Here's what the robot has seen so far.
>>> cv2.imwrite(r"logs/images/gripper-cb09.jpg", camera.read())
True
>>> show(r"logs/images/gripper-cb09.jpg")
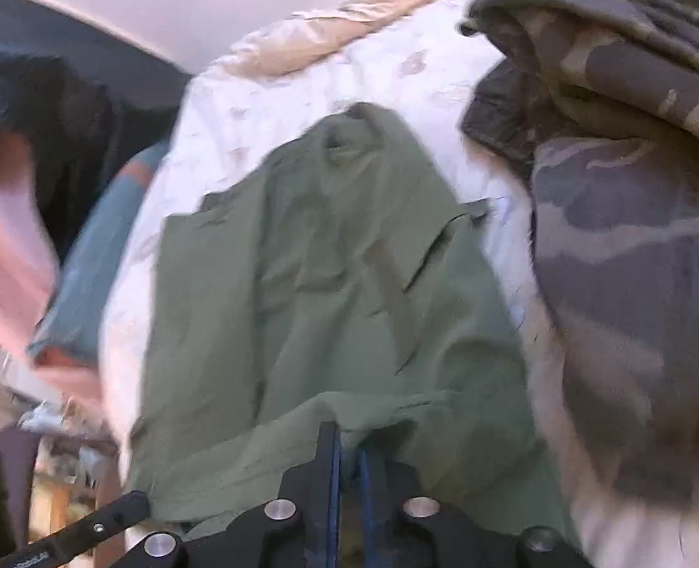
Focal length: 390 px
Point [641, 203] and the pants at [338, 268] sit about 27.9 centimetres from each other.
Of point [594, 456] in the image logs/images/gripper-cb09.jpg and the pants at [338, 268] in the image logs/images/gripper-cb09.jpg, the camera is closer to point [594, 456] in the image logs/images/gripper-cb09.jpg.
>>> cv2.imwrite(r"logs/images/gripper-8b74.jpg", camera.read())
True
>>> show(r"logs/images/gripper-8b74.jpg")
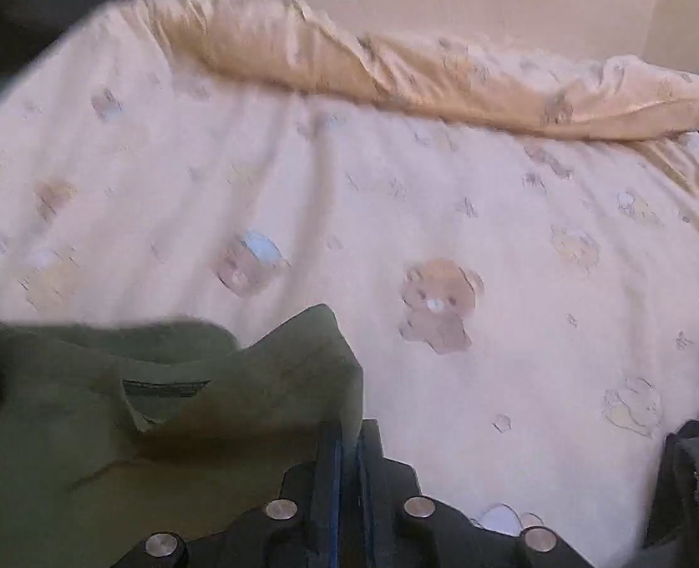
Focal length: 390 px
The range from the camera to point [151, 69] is 46.5 centimetres.
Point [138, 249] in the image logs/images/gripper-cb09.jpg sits 62.1 centimetres from the camera.
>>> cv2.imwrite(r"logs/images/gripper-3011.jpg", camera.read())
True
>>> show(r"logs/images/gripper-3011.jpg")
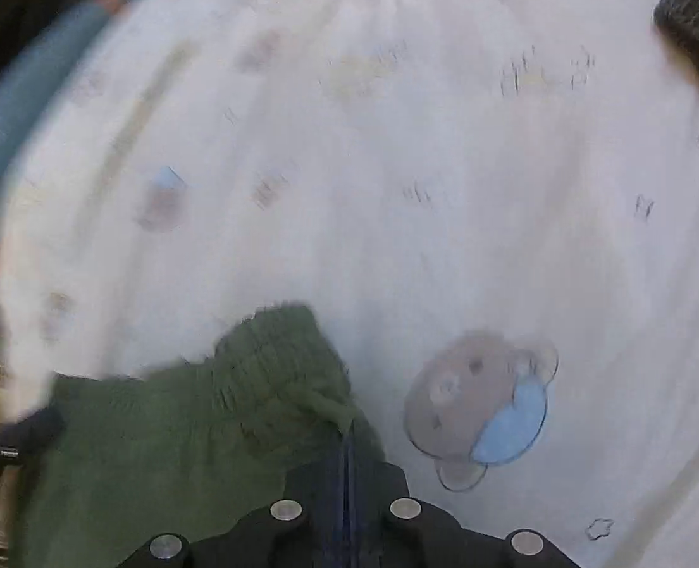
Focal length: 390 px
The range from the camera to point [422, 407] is 14.6 centimetres.
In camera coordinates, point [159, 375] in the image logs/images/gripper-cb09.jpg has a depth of 44.1 centimetres.
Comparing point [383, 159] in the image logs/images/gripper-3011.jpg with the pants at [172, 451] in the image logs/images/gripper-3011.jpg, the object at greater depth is point [383, 159] in the image logs/images/gripper-3011.jpg.
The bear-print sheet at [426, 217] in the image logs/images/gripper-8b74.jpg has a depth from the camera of 30.5 centimetres.
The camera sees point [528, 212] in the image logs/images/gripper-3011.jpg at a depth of 15.9 centimetres.
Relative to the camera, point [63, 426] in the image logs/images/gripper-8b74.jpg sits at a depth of 15.5 centimetres.
